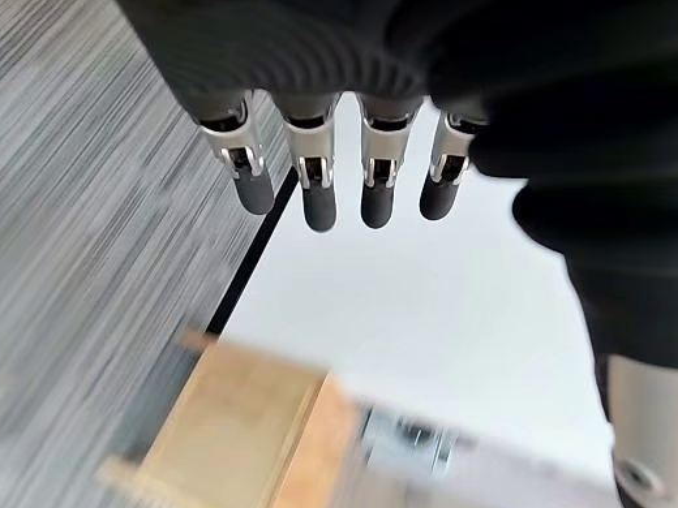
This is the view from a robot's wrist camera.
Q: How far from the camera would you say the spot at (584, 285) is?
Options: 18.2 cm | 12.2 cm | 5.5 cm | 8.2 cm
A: 8.2 cm
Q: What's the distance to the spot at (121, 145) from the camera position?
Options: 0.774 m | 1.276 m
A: 0.774 m
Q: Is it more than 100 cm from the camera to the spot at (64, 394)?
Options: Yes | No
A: No
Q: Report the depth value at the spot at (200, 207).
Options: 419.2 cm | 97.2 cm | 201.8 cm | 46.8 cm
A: 97.2 cm
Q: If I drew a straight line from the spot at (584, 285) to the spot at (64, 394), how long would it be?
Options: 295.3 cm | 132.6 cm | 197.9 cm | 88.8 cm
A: 88.8 cm
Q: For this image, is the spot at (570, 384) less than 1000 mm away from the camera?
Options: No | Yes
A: Yes
